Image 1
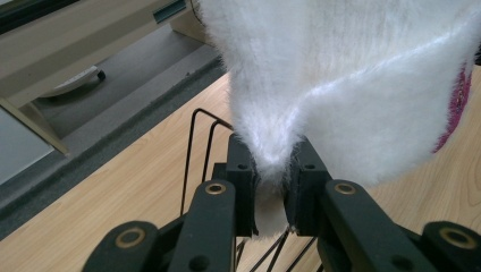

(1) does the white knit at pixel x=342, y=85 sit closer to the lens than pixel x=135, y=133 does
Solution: yes
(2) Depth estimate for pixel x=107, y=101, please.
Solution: approximately 151.7cm
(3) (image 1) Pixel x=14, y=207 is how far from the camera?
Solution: approximately 113.8cm
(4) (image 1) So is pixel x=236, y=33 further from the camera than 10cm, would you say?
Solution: no
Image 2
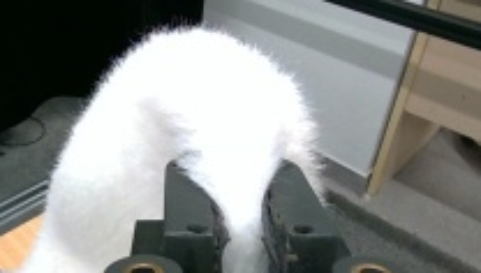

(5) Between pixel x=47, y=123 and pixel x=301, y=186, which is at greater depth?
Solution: pixel x=47, y=123
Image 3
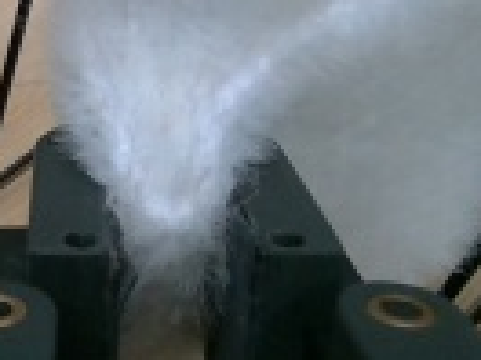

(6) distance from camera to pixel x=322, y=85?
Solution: approximately 9.6cm
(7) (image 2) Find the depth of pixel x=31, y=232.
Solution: approximately 58.5cm
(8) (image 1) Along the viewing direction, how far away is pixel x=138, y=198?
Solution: approximately 38.1cm
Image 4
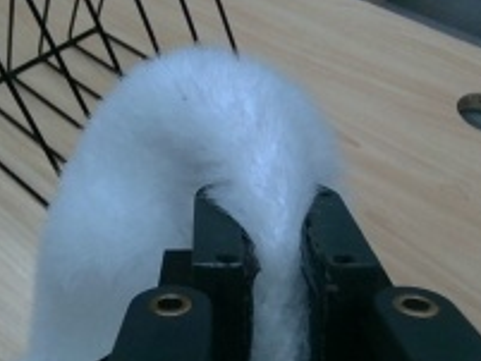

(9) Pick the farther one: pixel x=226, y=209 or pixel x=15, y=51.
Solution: pixel x=15, y=51
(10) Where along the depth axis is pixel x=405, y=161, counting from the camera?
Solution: approximately 38.5cm
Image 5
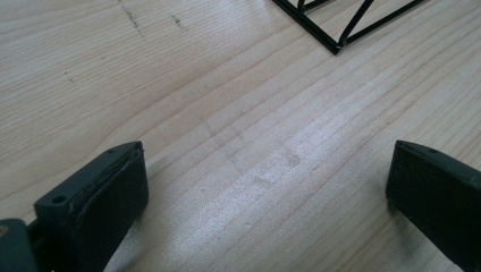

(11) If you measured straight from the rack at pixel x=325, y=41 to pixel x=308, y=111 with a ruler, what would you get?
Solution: approximately 4.4cm
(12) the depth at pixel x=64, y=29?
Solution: approximately 13.9cm
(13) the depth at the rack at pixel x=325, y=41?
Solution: approximately 13.0cm
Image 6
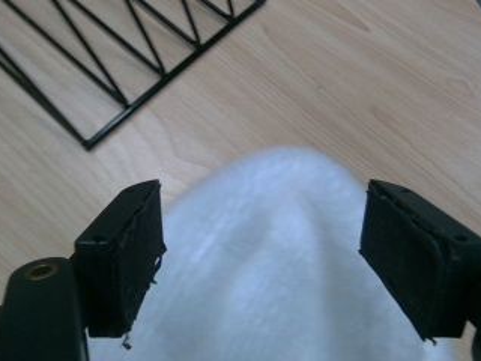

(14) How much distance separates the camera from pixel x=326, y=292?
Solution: approximately 17.2cm
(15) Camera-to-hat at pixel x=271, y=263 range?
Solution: approximately 17.4cm
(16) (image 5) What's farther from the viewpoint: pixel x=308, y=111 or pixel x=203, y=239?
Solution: pixel x=308, y=111
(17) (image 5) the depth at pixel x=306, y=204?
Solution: approximately 9.5cm
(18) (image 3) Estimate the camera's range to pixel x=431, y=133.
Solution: approximately 11.4cm
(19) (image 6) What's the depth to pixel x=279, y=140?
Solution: approximately 19.8cm
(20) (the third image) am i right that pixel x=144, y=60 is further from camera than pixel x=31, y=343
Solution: yes
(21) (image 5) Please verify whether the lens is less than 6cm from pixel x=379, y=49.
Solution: no
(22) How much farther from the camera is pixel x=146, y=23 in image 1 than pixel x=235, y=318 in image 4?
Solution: 122.2cm
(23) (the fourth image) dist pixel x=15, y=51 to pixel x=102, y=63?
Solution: approximately 7.9cm
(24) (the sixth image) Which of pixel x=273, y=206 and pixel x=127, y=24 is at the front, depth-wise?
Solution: pixel x=273, y=206
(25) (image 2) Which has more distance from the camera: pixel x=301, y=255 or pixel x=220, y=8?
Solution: pixel x=220, y=8
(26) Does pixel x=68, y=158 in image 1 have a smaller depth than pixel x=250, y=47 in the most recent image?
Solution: no
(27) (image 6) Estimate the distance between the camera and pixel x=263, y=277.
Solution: approximately 17.2cm
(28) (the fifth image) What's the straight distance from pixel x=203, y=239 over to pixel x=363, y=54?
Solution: approximately 12.0cm
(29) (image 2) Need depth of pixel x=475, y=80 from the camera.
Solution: approximately 132.9cm
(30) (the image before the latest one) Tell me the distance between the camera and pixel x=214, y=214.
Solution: approximately 9.4cm
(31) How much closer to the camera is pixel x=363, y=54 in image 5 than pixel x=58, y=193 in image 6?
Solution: 4.7cm
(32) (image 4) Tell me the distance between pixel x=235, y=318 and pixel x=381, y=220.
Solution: approximately 28.3cm
